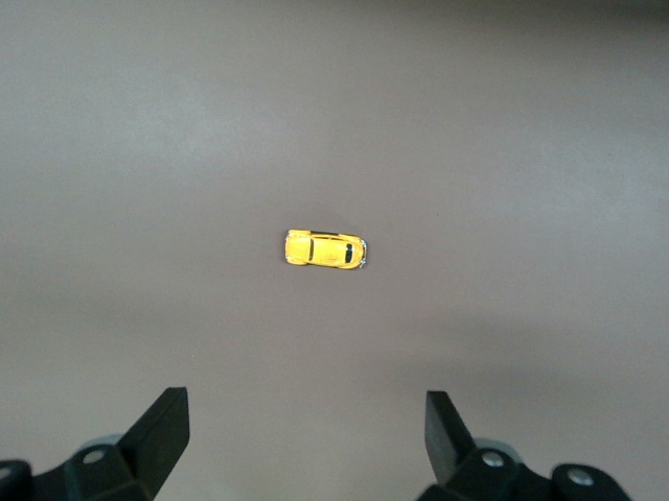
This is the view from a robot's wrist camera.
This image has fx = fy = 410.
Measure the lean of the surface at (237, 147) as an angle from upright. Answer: 90°.
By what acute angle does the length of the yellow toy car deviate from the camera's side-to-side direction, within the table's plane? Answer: 4°.
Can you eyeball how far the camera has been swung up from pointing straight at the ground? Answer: 7°.
